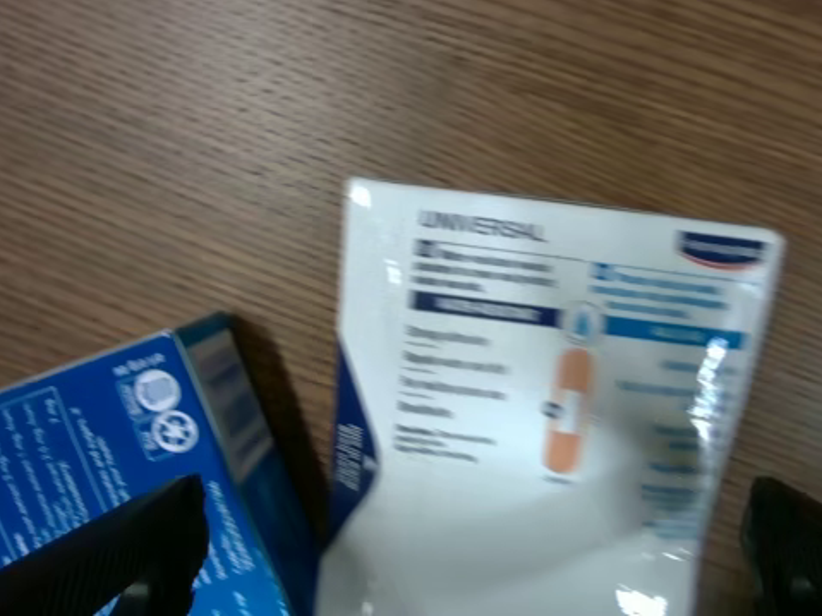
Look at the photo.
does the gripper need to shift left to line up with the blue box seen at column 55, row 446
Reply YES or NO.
YES
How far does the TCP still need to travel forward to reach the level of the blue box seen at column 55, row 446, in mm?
Around 23 millimetres forward.
